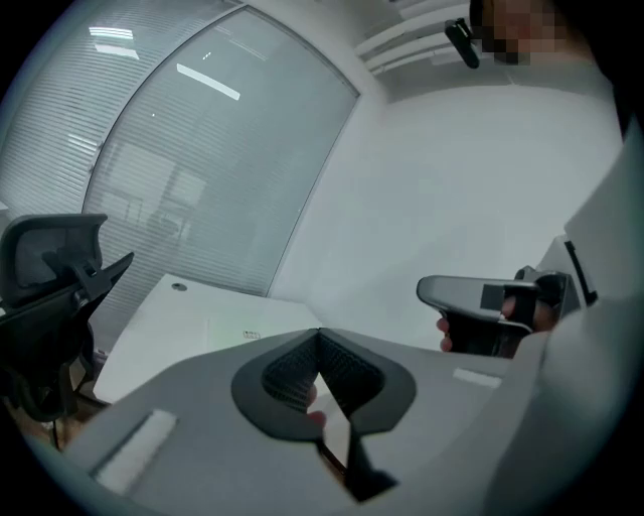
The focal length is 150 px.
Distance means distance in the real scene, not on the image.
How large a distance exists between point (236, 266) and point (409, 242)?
81.5 centimetres

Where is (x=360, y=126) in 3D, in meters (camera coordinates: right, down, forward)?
(0.287, -0.930, 0.875)

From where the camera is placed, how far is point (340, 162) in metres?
0.872

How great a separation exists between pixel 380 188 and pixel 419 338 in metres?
0.765

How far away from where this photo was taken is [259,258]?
0.754 metres

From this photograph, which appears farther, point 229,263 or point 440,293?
point 229,263

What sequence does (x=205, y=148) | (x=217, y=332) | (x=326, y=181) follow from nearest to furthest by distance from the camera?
(x=217, y=332) < (x=205, y=148) < (x=326, y=181)

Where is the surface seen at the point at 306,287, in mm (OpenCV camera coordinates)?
(-94, 209, 981)

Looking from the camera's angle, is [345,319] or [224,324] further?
[345,319]

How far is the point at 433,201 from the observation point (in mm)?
577

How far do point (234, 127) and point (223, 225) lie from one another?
1.470 feet

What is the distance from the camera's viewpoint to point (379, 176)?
2.685ft

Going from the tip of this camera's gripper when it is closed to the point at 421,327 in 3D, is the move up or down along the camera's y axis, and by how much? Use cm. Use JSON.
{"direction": "down", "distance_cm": 21.4}

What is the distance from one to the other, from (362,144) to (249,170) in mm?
822

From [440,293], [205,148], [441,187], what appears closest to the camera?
[440,293]

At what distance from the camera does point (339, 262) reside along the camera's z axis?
859 millimetres

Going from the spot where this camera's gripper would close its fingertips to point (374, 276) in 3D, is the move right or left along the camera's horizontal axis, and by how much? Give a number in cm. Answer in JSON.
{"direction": "right", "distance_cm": 24.5}

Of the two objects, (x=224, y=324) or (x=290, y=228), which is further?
(x=290, y=228)

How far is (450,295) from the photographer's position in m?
0.108

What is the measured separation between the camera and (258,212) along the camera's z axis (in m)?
0.686

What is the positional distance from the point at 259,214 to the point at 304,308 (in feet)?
1.936

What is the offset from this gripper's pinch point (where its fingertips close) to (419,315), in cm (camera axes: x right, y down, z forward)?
(36.6, 17.5, 38.7)

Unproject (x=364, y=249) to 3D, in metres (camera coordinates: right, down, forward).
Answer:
(0.228, -0.034, 0.767)

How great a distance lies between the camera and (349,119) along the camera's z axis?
811mm

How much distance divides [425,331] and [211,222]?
3.183ft

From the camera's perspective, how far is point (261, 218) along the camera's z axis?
704 mm

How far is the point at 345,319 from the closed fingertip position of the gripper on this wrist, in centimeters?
68.3
